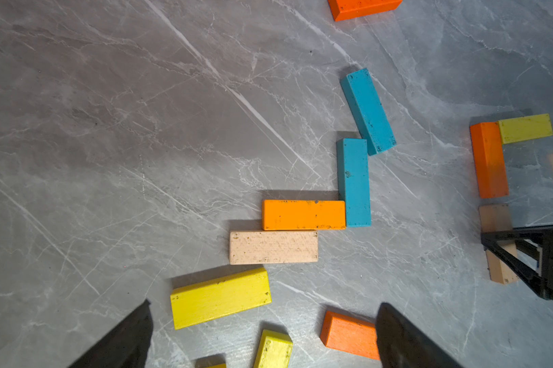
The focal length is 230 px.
Operator: Relative to the gripper, where exactly is the orange block located at (485,132): left/right, above/below, ahead/behind? (in meters) Positive means right and up and forward.
Robot: [0.273, 0.017, 0.221]
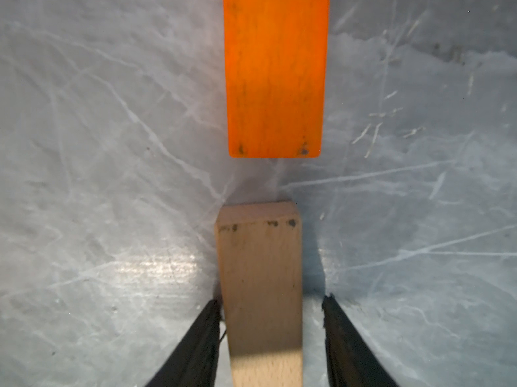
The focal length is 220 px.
Operator: Relative to the gripper, where exactly is the plain tan plank located at (258,231): left/right, above/below, ahead/behind? (in meters) Use signs: + is right and up and forward.
Robot: [-0.005, 0.043, -0.004]
